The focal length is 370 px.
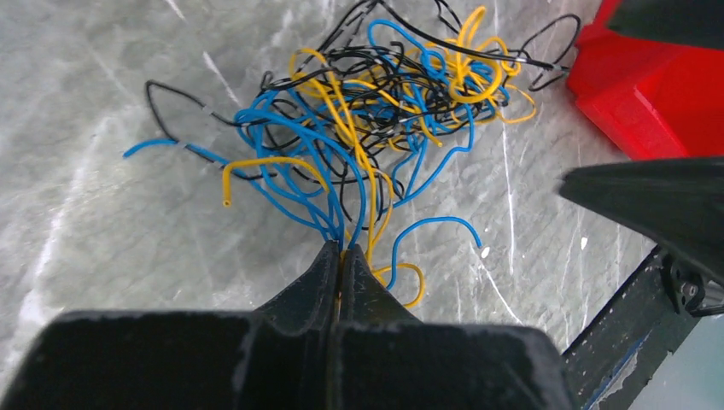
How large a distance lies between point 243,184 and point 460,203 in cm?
13.2

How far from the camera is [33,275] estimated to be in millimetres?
141

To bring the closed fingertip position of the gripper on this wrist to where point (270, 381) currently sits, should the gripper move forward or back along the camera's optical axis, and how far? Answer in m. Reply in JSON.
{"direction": "back", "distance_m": 0.108}

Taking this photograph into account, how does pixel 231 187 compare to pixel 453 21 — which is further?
pixel 453 21

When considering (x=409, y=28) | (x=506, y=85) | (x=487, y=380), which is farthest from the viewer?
(x=506, y=85)

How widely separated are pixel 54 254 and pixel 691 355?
0.57 m

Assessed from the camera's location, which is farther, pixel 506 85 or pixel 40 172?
pixel 506 85

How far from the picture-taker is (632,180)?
9.7 centimetres

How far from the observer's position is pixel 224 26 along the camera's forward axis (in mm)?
158

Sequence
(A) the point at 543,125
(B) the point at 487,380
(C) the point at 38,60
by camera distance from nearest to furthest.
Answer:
1. (B) the point at 487,380
2. (C) the point at 38,60
3. (A) the point at 543,125

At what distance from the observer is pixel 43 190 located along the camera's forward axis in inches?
5.47

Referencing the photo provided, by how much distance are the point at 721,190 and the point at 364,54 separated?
13.9 centimetres

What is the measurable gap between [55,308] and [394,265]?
15.5cm

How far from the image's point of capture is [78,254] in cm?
14.7

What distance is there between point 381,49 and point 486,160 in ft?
0.33

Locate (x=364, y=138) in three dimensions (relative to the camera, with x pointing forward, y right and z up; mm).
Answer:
(176, 1, 33)

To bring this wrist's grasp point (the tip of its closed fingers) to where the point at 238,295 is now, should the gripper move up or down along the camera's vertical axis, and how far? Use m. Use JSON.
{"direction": "down", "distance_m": 0.025}

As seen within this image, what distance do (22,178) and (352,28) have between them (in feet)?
0.50

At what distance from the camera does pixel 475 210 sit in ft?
0.78

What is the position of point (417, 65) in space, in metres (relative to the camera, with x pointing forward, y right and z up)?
(0.177, 0.027, 0.068)

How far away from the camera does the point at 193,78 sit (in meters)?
0.16

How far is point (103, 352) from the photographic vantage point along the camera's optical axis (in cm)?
3.2

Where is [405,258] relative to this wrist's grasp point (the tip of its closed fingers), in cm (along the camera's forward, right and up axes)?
(6.9, 3.3, -1.3)

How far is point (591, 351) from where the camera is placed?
1.048 ft

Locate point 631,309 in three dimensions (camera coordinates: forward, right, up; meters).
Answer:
(0.339, 0.252, -0.095)

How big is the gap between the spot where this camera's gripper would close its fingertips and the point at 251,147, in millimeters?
67

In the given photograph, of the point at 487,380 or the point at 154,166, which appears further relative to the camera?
the point at 154,166
